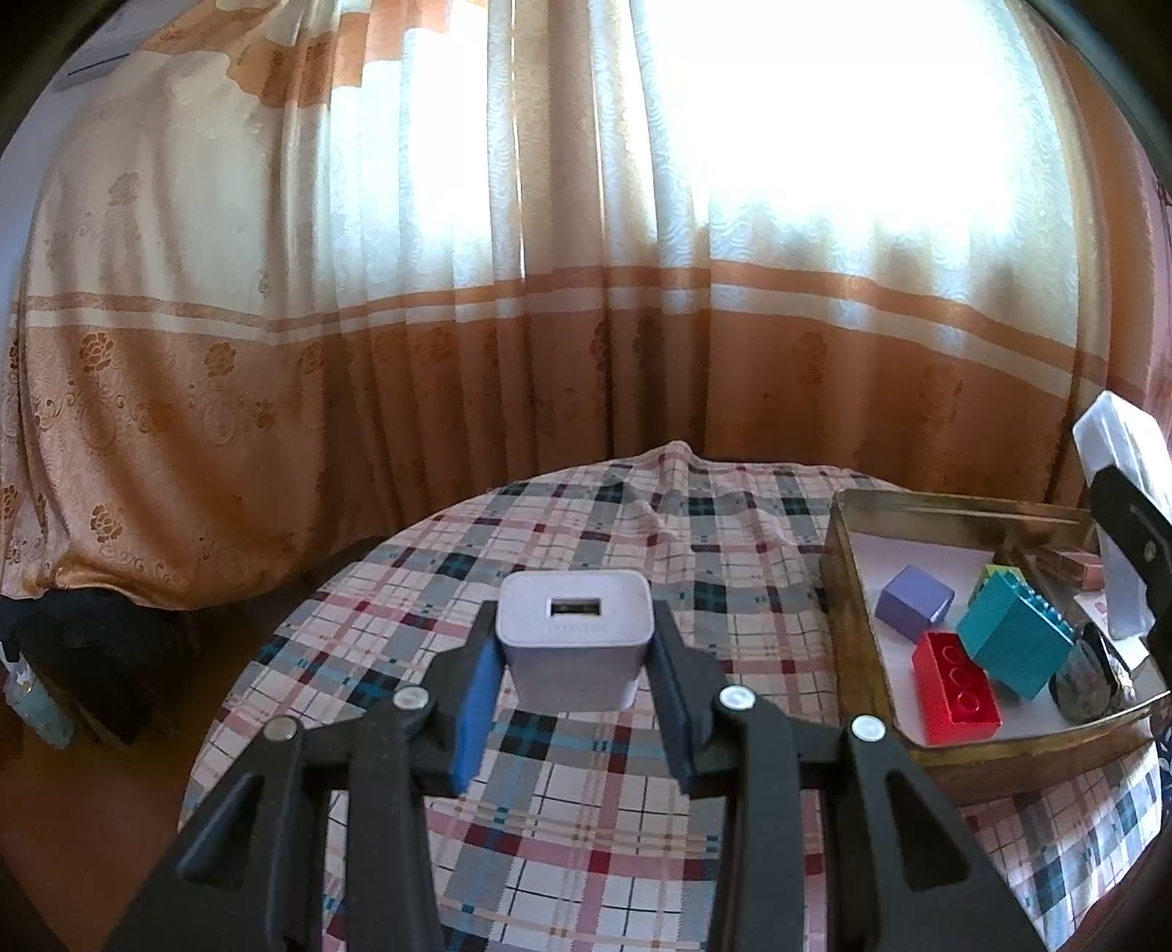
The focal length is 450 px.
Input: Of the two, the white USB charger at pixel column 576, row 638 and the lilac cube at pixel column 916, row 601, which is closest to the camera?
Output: white USB charger
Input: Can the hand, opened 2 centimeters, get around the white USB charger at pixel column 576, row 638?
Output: nope
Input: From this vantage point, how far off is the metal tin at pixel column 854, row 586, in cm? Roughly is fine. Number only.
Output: 18
